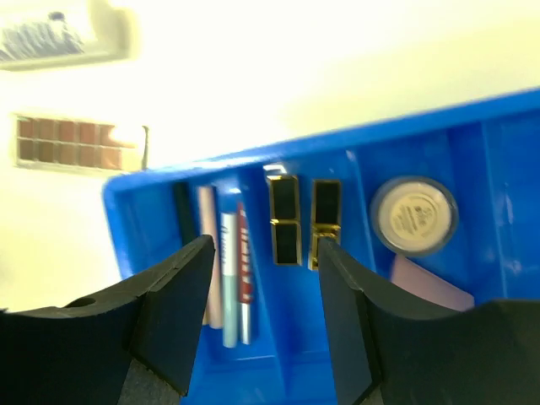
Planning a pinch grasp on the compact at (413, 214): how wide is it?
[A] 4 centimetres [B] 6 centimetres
[B] 6 centimetres
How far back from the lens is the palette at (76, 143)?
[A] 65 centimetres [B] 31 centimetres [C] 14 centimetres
[B] 31 centimetres
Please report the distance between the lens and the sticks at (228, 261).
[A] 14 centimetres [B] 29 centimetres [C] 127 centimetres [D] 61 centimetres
[B] 29 centimetres
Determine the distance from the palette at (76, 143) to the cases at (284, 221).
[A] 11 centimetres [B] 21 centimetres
[B] 21 centimetres
